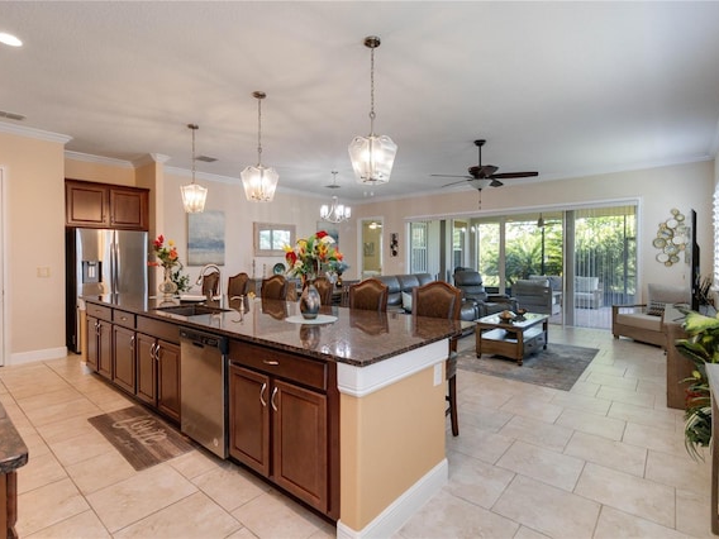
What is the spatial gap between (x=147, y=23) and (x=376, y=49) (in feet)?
5.08

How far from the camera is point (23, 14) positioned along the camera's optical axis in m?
2.47

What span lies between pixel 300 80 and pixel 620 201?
227 inches

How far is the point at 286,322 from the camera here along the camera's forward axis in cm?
264

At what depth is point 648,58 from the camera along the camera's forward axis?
9.60ft

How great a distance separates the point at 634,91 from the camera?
351 centimetres

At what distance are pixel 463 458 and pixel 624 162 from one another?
19.0ft

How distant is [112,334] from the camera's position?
3.69m

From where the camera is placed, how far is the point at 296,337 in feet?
6.99

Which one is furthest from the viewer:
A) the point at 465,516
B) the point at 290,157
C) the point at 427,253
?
the point at 427,253

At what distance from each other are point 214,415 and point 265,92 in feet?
9.16

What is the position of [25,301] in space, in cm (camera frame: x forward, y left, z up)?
(476, 412, -40)

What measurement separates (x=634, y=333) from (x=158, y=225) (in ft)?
24.3

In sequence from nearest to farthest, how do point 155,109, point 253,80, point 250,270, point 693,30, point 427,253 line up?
point 693,30 → point 253,80 → point 155,109 → point 250,270 → point 427,253

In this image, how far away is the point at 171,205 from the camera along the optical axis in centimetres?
653

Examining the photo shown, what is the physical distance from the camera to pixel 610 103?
3774 millimetres

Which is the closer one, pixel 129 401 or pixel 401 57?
pixel 401 57

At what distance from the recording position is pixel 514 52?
2.85 metres

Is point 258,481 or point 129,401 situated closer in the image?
point 258,481

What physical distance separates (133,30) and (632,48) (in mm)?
3524

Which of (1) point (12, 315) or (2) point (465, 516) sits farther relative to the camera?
(1) point (12, 315)

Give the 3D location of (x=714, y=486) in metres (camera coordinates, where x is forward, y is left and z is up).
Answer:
(1.87, -1.73, -1.06)

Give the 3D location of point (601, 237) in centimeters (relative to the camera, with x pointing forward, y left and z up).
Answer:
(708, -447, 59)
